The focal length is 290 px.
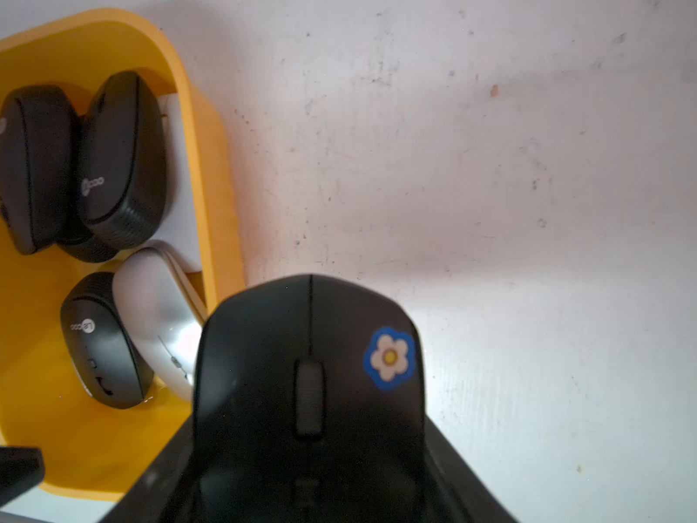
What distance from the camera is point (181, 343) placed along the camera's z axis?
0.178m

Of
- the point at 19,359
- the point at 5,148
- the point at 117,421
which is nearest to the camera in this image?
the point at 5,148

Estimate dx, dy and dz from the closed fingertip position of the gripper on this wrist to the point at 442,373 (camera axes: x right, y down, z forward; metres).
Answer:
(0.072, 0.018, 0.108)

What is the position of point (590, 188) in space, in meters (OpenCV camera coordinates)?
(0.140, -0.040, 0.189)

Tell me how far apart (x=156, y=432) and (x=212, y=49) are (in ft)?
0.844

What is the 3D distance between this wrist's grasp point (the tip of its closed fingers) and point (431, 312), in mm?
125

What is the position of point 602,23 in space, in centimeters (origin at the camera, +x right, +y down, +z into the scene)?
(14.0, -12.4, 18.2)

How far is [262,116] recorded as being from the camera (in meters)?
0.196

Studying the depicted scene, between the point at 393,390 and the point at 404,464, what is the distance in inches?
0.72

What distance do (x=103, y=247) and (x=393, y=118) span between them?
0.710ft

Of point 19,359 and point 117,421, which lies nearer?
point 19,359

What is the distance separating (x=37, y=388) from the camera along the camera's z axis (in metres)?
0.179

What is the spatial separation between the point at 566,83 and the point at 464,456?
22.4 centimetres

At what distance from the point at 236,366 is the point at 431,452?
0.177 feet

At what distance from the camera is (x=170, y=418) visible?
20.7cm

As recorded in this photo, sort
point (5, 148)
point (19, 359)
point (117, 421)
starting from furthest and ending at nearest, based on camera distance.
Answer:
1. point (117, 421)
2. point (19, 359)
3. point (5, 148)

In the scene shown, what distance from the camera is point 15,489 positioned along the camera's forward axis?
0.116m

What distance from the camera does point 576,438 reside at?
20.1 cm

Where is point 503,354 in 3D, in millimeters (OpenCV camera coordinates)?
(97, 55, 199)

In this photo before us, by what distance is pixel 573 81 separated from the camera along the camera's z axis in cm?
18.5

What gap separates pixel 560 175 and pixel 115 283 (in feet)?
0.946

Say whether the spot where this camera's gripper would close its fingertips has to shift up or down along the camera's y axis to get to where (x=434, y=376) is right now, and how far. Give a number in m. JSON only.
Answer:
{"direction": "down", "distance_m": 0.021}

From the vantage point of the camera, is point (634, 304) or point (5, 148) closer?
point (5, 148)

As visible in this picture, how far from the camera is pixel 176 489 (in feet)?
0.201

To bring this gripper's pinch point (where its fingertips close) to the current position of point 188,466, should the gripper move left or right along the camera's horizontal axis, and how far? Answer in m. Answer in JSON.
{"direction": "left", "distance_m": 0.028}

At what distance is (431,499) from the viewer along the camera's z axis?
0.242 feet
